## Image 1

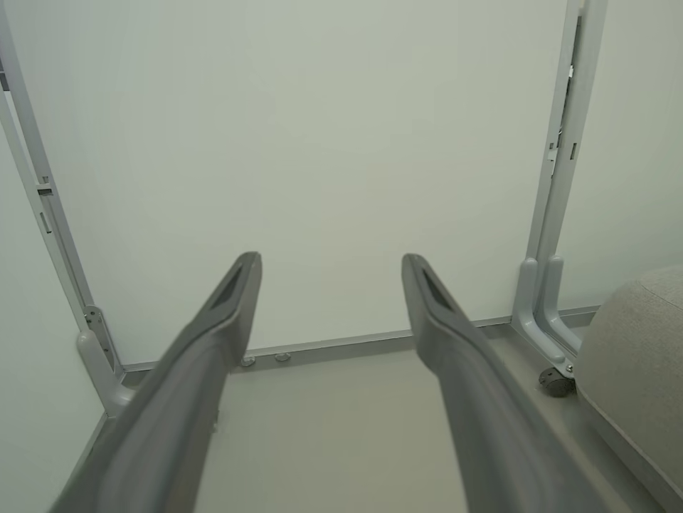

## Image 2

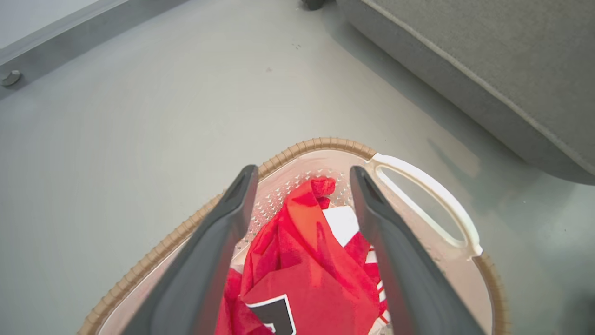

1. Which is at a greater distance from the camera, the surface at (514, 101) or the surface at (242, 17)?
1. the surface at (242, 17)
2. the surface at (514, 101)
1
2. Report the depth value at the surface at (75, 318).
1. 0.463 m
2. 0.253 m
2
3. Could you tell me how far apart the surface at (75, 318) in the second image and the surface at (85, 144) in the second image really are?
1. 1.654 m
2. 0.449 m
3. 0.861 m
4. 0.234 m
4
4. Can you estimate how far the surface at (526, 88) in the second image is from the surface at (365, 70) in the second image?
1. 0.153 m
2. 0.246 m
2
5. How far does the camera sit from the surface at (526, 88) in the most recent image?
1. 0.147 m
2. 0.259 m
2
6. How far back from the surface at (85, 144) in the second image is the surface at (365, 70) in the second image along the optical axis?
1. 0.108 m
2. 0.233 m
1
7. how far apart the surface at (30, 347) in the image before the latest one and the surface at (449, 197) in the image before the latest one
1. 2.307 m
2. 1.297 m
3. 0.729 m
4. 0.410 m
3
